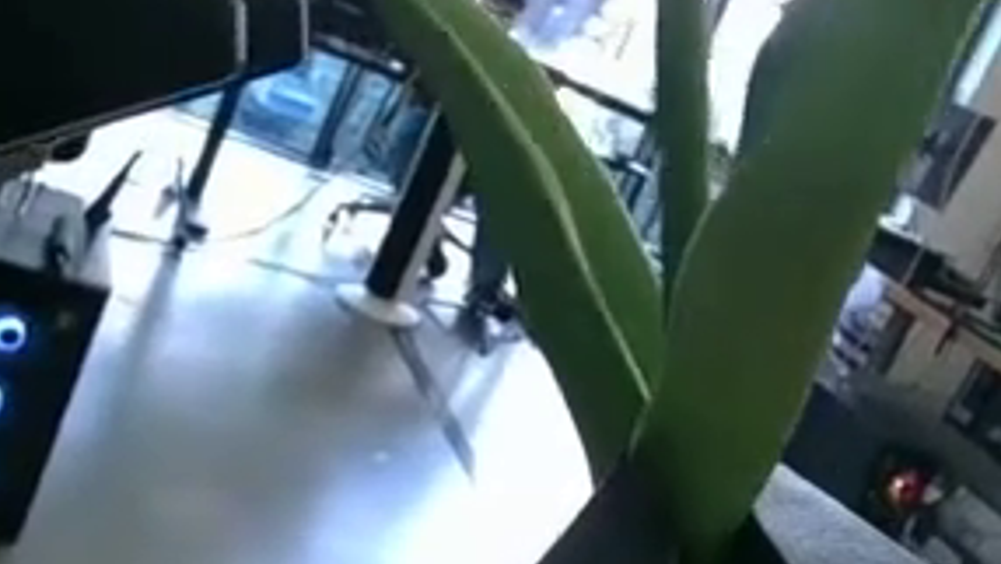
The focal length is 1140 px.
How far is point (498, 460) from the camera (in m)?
3.049
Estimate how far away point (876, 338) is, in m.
3.750
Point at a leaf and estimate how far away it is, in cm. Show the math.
Location: (551, 204)
Opposite edges: (476, 188), (577, 140)
Span in pixels = √((577 - 476)² + (188 - 140)²) = 112 px
Real span ≈ 1.1 cm
Depth = focal length × real span / span in pixels = 1140 × 1.1 / 112 = 11.2 cm
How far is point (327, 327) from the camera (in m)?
3.438
